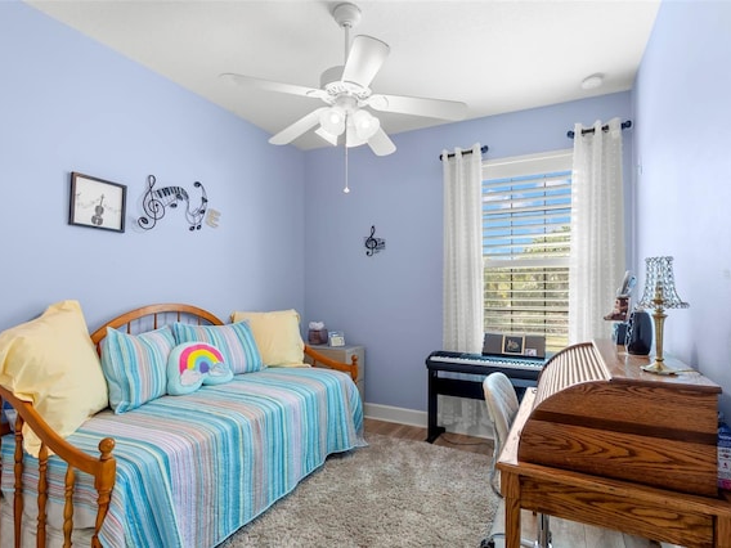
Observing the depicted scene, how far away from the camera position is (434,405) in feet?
10.8

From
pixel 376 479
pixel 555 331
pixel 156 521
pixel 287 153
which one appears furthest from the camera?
pixel 287 153

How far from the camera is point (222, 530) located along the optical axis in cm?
193

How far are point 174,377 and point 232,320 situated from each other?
3.24ft

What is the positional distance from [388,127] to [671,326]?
2.61 metres

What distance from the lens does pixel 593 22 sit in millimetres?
2207

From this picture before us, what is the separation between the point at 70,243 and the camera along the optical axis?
2247 mm

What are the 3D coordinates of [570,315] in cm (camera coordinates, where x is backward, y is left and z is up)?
(-306, -148, -30)

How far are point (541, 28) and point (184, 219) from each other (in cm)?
251

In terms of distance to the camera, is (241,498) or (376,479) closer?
(241,498)

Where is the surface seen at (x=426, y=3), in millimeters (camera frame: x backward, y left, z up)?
(-2043, -295, 1314)

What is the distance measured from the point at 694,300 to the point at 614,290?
1489 millimetres

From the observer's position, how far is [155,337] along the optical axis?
2.46 meters

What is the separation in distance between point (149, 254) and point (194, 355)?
0.75m

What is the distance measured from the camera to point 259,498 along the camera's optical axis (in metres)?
2.17

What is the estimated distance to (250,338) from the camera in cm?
307

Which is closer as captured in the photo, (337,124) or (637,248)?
(337,124)

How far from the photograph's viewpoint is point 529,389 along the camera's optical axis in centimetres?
222

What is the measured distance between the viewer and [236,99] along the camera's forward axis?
312 cm

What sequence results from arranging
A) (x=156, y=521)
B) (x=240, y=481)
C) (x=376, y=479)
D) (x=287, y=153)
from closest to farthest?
1. (x=156, y=521)
2. (x=240, y=481)
3. (x=376, y=479)
4. (x=287, y=153)

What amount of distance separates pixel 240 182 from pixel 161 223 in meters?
0.86

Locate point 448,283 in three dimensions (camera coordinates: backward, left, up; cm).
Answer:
(-347, -68, -8)
